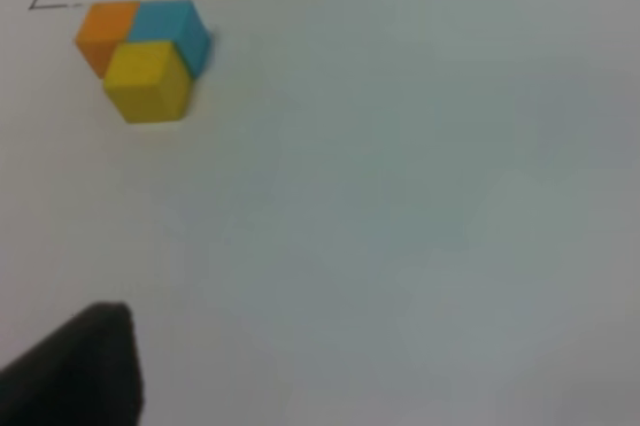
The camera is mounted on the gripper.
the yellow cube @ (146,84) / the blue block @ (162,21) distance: 5.5 cm
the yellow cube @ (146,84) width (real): 5.9 cm
